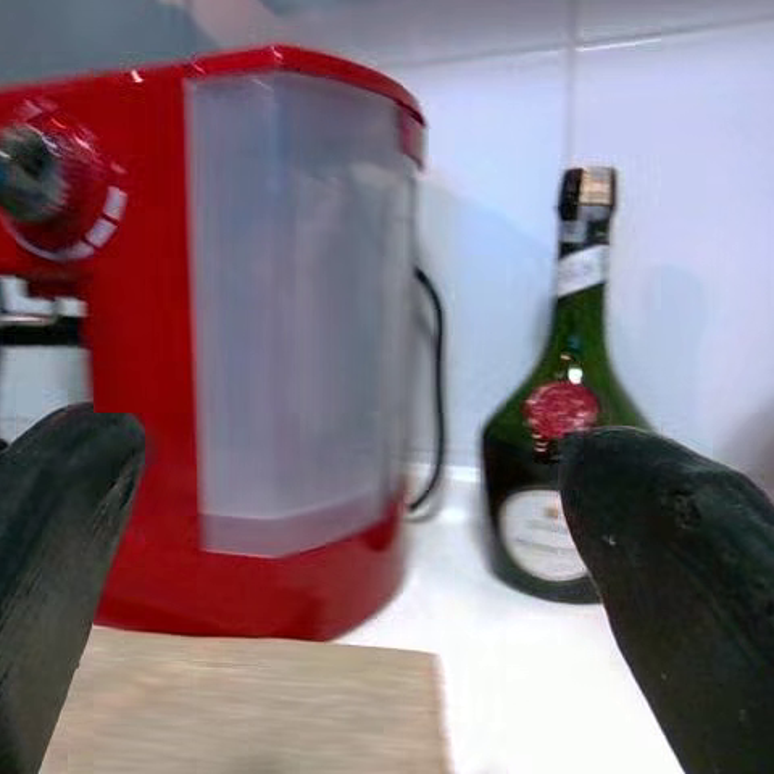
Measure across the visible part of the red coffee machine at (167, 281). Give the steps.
Actual size ≈ 26.8 cm
Opposite edges: (151, 629), (178, 64)
Size in the image = sqrt((178 - 151)^2 + (629 - 64)^2) = 566 px
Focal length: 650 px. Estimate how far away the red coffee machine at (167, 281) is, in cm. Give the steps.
Distance = focal length * actual size / size in the image = 650 * 26.8 / 566 = 30.8 cm
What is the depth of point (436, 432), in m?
0.470
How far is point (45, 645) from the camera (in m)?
0.070
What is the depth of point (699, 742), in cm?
7.3
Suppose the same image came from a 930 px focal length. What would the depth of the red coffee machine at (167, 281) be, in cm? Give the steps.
Distance = focal length * actual size / size in the image = 930 * 26.8 / 566 = 44.0 cm
